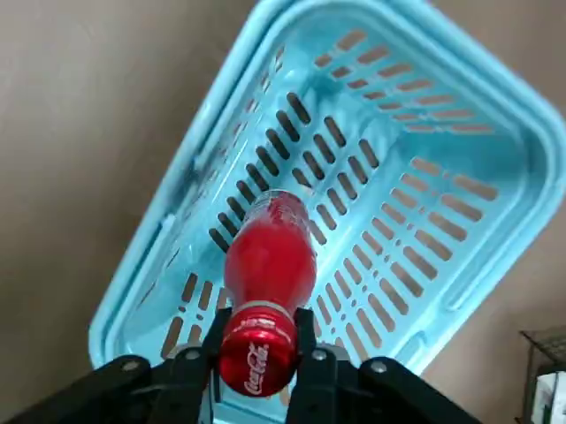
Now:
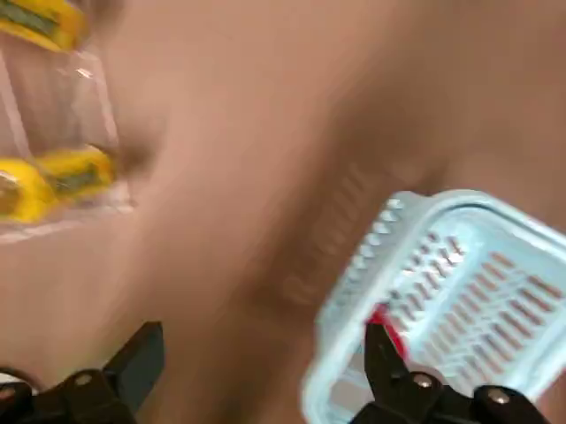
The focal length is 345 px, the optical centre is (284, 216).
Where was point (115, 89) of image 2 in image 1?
out of view
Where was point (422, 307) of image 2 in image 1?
[325, 239]
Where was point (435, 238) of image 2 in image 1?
[343, 142]
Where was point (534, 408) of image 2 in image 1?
on the gripper
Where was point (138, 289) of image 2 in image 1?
out of view
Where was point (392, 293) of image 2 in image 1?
hidden
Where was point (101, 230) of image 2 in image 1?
out of view
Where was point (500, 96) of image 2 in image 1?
out of view
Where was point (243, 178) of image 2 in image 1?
[56, 25]
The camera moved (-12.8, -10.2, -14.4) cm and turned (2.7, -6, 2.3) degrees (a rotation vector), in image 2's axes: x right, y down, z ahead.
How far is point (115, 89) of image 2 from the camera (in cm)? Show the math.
In image 1: out of view, so can't triangulate
Depth ≈ 45.9 cm
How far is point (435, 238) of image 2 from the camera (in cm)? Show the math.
In image 1: (343, 142)
Lens distortion: small
Corrected for the turn = (343, 142) rotated by (-2.7, 6, -2.3) degrees = (377, 154)
Shift in y = 154 - 238 = -84 px
Pixels from centre = 154 - 216 = -62 px
Depth = (focal length × move down - pixels from centre × move ahead) / shift = (345 × (-10.2) - (-62) × (-14.4)) / (-84) = (-3519 - 892.8) / (-84) = -4411.8 / (-84) = 52.5 cm
